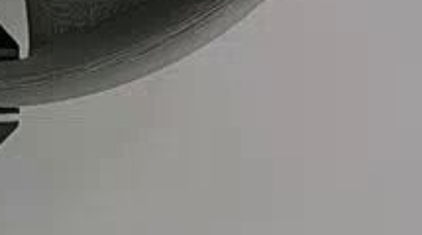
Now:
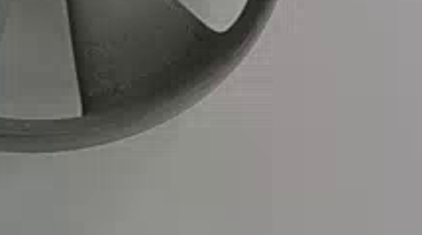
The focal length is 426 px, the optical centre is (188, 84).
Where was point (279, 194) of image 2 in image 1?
[272, 204]
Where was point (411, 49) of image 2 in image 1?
out of view
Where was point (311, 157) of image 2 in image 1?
[320, 165]
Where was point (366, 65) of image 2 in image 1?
[412, 59]
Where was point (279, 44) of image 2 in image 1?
[302, 17]
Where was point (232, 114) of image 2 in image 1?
[228, 97]
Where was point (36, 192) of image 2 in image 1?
out of view
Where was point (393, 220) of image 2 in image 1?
out of view
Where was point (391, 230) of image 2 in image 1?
out of view
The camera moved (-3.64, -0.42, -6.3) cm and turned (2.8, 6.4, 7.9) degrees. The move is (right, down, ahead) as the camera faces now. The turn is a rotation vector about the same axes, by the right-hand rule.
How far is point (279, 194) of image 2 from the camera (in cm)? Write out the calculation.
Match in image 1: (272, 204)
Lens distortion: small
Without the rotation = (272, 204) rotated by (-2.8, -6.4, -7.9) degrees = (241, 215)
Parallax in x = 241 − 279 = -38 px
Pixels from centre = 241 − 188 = 53 px
Depth = (focal length × move right − pixels from centre × move ahead) / parallax = (426 × (-3.64) − 53 × (-6.3)) / (-38) = (-1550.64 − (-333.9)) / (-38) = -1216.74 / (-38) = 32.0 cm
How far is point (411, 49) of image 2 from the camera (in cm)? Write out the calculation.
Match in image 1: out of view, so can't triangulate
Depth ≈ 35.7 cm
